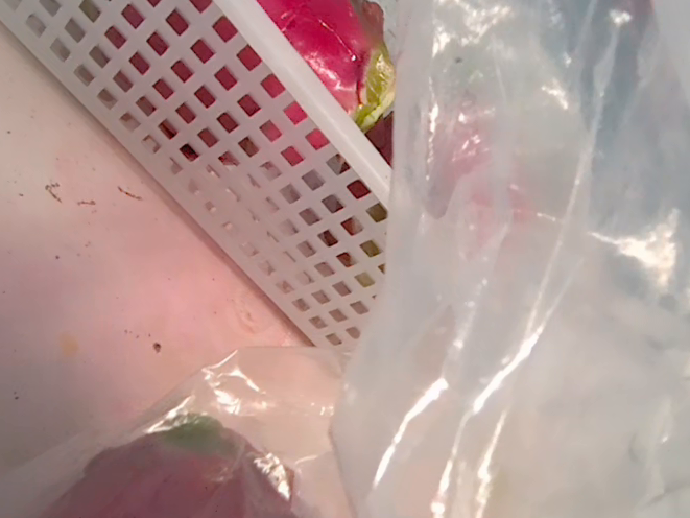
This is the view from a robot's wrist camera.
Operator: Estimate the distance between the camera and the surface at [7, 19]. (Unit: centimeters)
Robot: Roughly 26.8 centimeters from the viewpoint.
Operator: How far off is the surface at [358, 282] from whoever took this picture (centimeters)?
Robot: I'd estimate 27.2 centimeters.
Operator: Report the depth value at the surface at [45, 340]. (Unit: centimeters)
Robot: 24.2 centimeters or so.
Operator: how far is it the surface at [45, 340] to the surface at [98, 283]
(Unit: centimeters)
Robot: Best guess: 2.9 centimeters.
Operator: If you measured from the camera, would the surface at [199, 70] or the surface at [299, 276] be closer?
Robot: The closer one is the surface at [199, 70].
